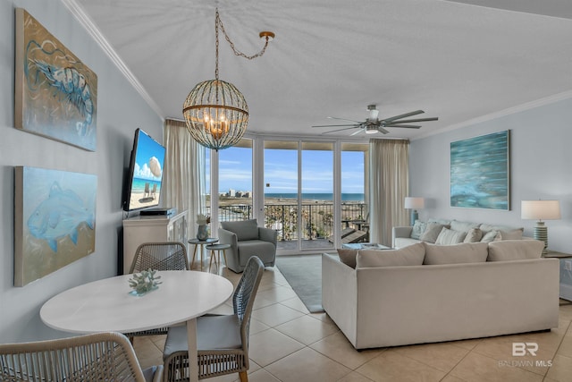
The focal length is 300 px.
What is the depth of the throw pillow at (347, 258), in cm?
272.9
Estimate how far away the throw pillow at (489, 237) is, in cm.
376.4
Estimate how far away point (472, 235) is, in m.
4.078
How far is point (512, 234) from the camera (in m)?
3.789
